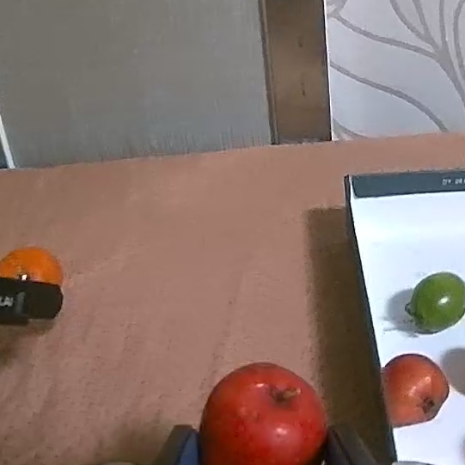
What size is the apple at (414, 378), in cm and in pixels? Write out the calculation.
Actual span ≈ 3.1 cm
Edges: (410, 353), (422, 422)
Apparent span = √((422 - 410)² + (422 - 353)²) = 70 px
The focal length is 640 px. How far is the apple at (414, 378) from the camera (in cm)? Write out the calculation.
Depth = focal length × actual span / apparent span = 640 × 3.1 / 70 = 28.3 cm
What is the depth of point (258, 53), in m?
0.561
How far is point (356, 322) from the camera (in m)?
0.342
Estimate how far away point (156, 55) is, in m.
0.566
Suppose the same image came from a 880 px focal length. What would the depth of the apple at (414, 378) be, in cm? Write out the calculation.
Depth = focal length × actual span / apparent span = 880 × 3.1 / 70 = 39.0 cm
